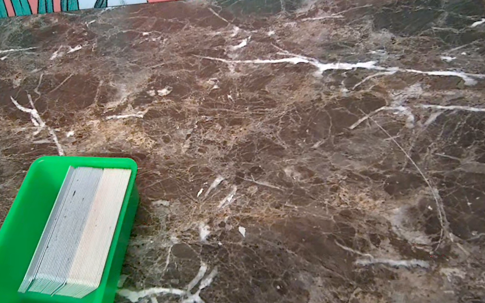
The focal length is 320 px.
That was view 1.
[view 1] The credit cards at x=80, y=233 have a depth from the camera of 0.208 m.
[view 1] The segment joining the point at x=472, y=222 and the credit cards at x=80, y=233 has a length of 0.282 m.
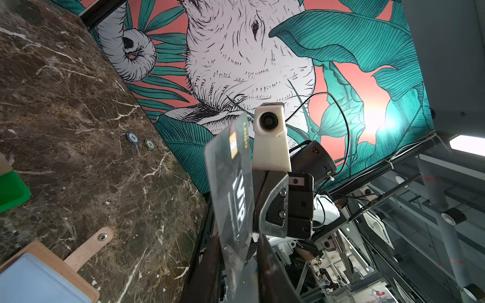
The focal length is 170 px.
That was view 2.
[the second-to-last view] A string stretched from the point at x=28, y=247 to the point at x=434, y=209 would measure 0.315 m.
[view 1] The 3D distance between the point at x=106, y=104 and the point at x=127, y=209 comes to 0.157 m.
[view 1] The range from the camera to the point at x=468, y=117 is 0.308 m.
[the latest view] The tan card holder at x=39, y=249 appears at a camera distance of 0.201 m.
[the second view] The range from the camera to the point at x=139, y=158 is 0.445 m.
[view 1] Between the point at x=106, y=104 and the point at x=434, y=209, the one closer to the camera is the point at x=434, y=209.
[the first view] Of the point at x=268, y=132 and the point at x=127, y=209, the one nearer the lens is the point at x=127, y=209.
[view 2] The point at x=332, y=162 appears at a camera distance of 0.252 m.
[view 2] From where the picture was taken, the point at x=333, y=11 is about 0.578 m away.
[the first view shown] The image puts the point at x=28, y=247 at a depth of 0.229 m.
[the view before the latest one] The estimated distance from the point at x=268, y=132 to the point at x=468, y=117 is 0.172 m.
